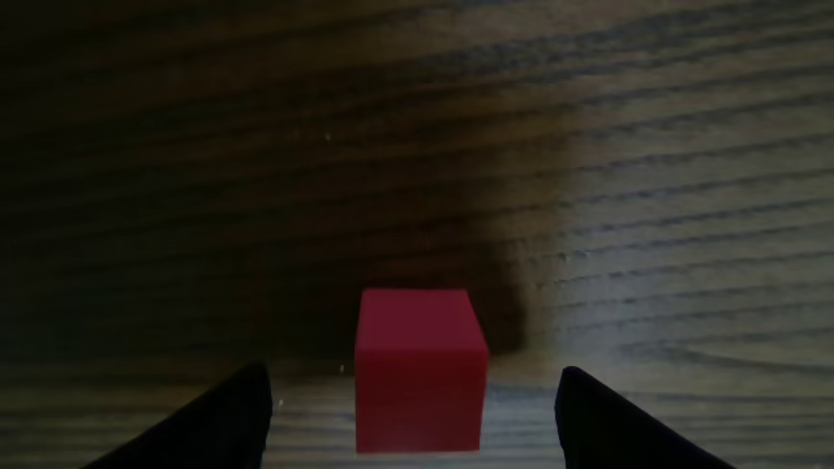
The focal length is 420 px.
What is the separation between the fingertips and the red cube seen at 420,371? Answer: 0.02 meters
